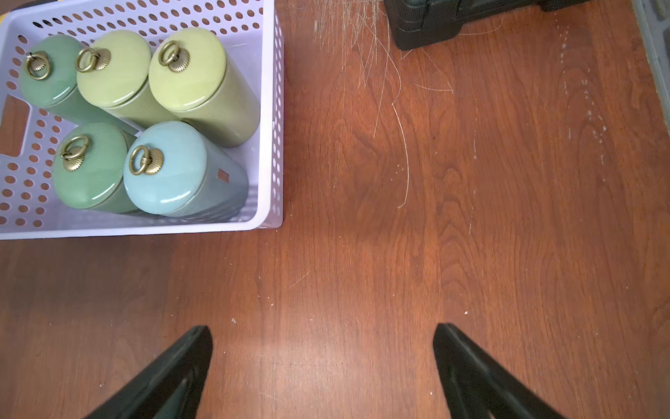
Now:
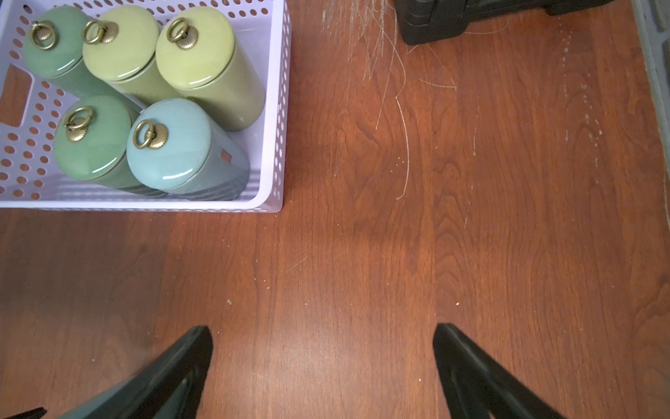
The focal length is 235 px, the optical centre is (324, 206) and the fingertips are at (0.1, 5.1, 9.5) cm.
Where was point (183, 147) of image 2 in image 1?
[179, 170]
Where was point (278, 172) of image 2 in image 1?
[277, 188]
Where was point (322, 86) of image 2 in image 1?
[317, 96]
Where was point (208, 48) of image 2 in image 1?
[200, 69]
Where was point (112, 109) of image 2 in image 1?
[107, 135]
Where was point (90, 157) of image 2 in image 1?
[88, 184]
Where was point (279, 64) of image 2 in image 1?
[272, 78]
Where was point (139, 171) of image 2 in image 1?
[136, 197]
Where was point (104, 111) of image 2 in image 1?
[100, 138]
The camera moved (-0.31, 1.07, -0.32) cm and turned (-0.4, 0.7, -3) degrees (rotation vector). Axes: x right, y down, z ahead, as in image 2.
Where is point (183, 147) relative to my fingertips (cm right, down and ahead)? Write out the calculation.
Same point in image 1: (179, 170)
Lens distortion: small, but non-square pixels can throw off triangulation
Estimated depth ≈ 19.2 cm
Right of the camera ≈ -11.5 cm
Down from the camera ≈ -4.5 cm
From the fingertips = (right, down, depth) − fingertips = (-11.5, -4.5, 19.2) − (0.1, 5.1, 9.5) = (-11.6, -9.6, 9.7) cm
Between the fingers? no
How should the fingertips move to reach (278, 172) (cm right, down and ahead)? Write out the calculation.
Same point in image 1: (277, 188)
Lens distortion: small, but non-square pixels can throw off triangulation
Estimated depth ≈ 22.9 cm
Right of the camera ≈ -4.5 cm
Down from the camera ≈ -3.1 cm
From the fingertips = (right, down, depth) − fingertips = (-4.5, -3.1, 22.9) − (0.1, 5.1, 9.5) = (-4.6, -8.2, 13.4) cm
Between the fingers? no
